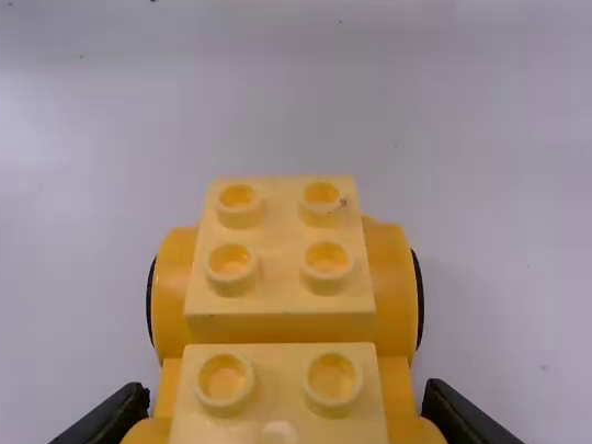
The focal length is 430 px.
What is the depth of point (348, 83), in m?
0.195
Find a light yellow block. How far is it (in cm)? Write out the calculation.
Pixel: (280, 424)
Edge pixels: (172, 425), (386, 425)
Apparent size = 386 − 172 = 214 px
Real size ≈ 3.2 cm
Depth = focal length × real size / apparent size = 430 × 3.2 / 214 = 6.4 cm
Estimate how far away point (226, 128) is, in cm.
17.7
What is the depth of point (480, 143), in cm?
16.6
